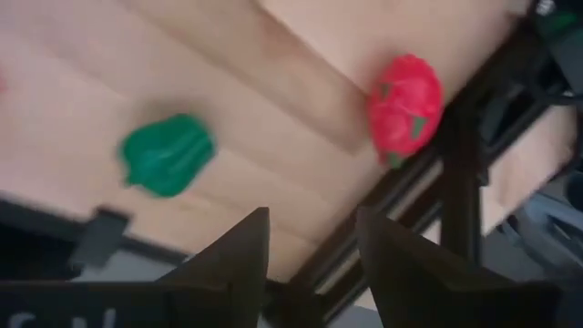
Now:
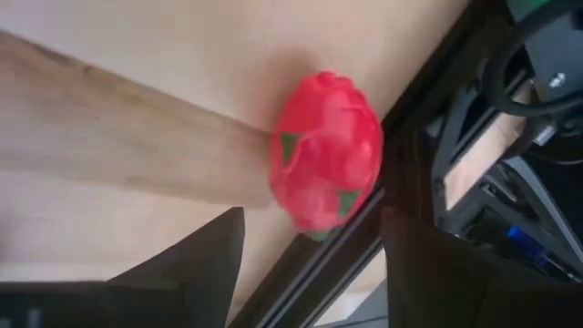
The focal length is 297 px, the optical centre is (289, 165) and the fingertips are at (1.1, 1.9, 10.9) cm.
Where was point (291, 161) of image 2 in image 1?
[385, 98]
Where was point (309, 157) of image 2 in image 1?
[396, 95]
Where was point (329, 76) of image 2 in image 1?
[411, 56]
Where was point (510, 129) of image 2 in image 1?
[561, 145]
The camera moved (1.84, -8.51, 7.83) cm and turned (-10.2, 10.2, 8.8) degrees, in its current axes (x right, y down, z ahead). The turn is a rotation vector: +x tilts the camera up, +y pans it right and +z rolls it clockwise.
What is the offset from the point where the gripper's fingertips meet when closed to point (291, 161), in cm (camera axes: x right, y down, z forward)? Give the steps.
Match in image 1: (385, 98)
Lens distortion: small
With the camera's turn undone = (385, 98) rotated by (10.2, -10.2, -8.8) degrees = (318, 33)
Parallax in y = 33 - 161 = -128 px
Pixels from centre = 33 - 165 = -132 px
Depth = (focal length * move down - pixels from centre * move ahead) / parallax = (297 * (-8.51) - (-132) * 7.83) / (-128) = (-2527.47 - (-1033.56)) / (-128) = -1493.91 / (-128) = 11.7 cm
Right of the camera = (x - centre x) * depth / focal length = (291 - 289) * 11.7 / 297 = 0.1 cm
Down from the camera = (y - centre y) * depth / focal length = (161 - 165) * 11.7 / 297 = -0.2 cm
Offset = (right, down, depth) - fingertips = (0.1, -0.2, 11.7) - (1.1, 1.9, 10.9) = (-1.0, -2.1, 0.8) cm
Between the fingers? maybe
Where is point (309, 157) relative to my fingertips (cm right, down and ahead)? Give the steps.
Match in image 1: (396, 95)
Lens distortion: small
With the camera's turn undone = (396, 95) rotated by (10.2, -10.2, -8.8) degrees = (328, 29)
Parallax in y = 29 - 157 = -128 px
Pixels from centre = 29 - 165 = -136 px
Depth = (focal length * move down - pixels from centre * move ahead) / parallax = (297 * (-8.51) - (-136) * 7.83) / (-128) = (-2527.47 - (-1064.88)) / (-128) = -1462.59 / (-128) = 11.4 cm
Right of the camera = (x - centre x) * depth / focal length = (309 - 289) * 11.4 / 297 = 0.8 cm
Down from the camera = (y - centre y) * depth / focal length = (157 - 165) * 11.4 / 297 = -0.3 cm
Offset = (right, down, depth) - fingertips = (0.8, -0.3, 11.4) - (1.1, 1.9, 10.9) = (-0.3, -2.2, 0.5) cm
Between the fingers? no
